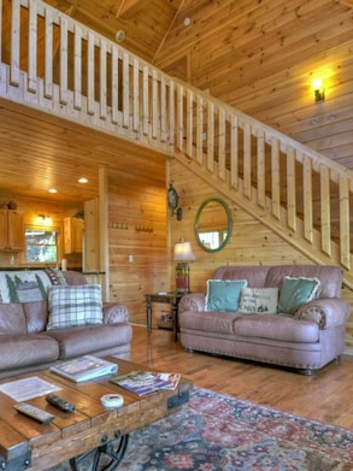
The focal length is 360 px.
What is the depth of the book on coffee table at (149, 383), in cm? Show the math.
Opposite edges: (109, 380), (179, 380)
Physical size across the line of sight ≈ 34.0 cm
Apparent size = 179 - 109 = 70 px
Distance = focal length × physical size / apparent size = 360 × 34.0 / 70 = 174.9 cm
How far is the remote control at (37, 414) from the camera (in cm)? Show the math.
Opposite edges: (16, 404), (51, 421)
Physical size across the line of sight ≈ 14.9 cm
Apparent size = √((51 - 16)² + (421 - 404)²) = 39 px
Distance = focal length × physical size / apparent size = 360 × 14.9 / 39 = 137.5 cm
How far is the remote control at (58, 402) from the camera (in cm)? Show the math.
Opposite edges: (45, 395), (73, 411)
Physical size across the line of sight ≈ 13.1 cm
Apparent size = √((73 - 45)² + (411 - 395)²) = 32 px
Distance = focal length × physical size / apparent size = 360 × 13.1 / 32 = 147.4 cm
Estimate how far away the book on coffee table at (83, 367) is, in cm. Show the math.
Opposite edges: (49, 369), (118, 366)
Physical size across the line of sight ≈ 36.4 cm
Apparent size = √((118 - 49)² + (369 - 366)²) = 69 px
Distance = focal length × physical size / apparent size = 360 × 36.4 / 69 = 189.9 cm
